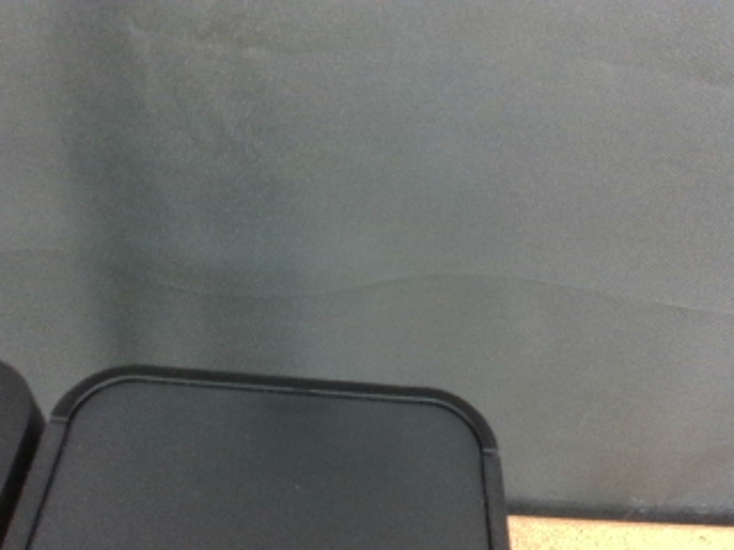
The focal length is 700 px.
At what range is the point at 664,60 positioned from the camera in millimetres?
311

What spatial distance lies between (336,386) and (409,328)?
202 mm

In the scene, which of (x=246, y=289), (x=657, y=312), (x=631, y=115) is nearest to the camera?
(x=631, y=115)

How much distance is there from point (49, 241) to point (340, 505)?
24.4 cm

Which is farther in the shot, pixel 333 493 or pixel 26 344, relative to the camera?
pixel 26 344

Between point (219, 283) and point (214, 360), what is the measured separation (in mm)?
58

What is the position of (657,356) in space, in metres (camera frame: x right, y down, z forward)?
(0.168, 0.049, 0.426)

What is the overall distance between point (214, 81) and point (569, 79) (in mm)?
154

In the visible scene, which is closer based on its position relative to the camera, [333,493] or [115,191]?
[333,493]

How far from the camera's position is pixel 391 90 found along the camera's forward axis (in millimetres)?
300

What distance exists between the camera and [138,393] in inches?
7.47

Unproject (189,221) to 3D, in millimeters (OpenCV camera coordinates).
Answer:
(-89, -25, 332)

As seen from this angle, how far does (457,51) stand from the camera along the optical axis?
0.296 meters

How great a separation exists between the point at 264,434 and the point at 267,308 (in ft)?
0.617

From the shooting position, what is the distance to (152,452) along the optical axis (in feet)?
0.589

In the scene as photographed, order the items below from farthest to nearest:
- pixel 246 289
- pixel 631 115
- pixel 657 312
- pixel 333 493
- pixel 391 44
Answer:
1. pixel 657 312
2. pixel 246 289
3. pixel 631 115
4. pixel 391 44
5. pixel 333 493

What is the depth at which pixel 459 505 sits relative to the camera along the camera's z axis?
0.181 metres

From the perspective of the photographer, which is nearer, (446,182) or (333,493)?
(333,493)

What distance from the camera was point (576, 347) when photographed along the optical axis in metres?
0.420

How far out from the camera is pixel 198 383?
0.194 m

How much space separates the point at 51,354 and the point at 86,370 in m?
0.020

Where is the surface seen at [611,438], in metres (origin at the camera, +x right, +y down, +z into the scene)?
(0.157, 0.111, 0.476)

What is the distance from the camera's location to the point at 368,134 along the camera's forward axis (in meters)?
0.311
